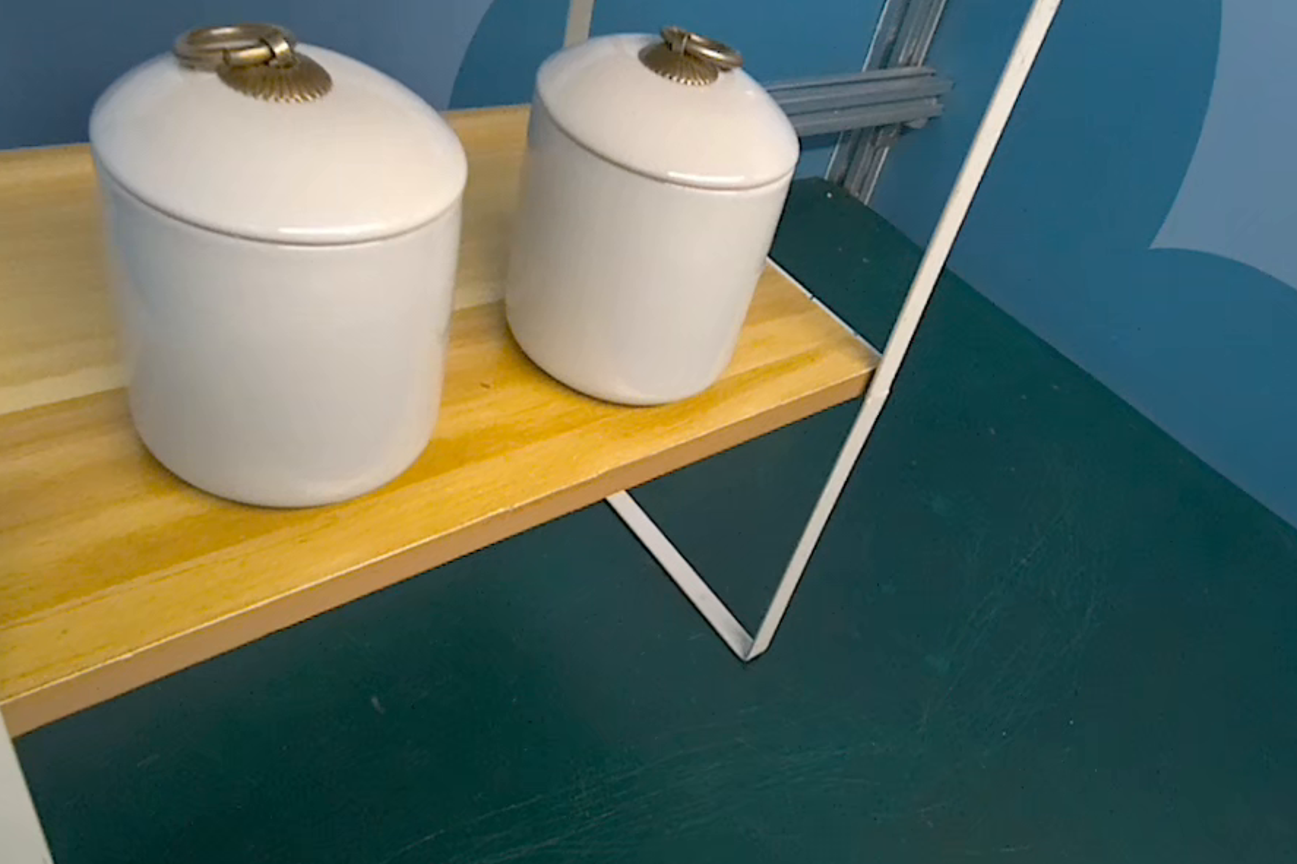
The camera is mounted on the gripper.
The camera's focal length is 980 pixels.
Edge to edge, how wide is the white canister at pixel (x=277, y=167) in centimeters?

7.0

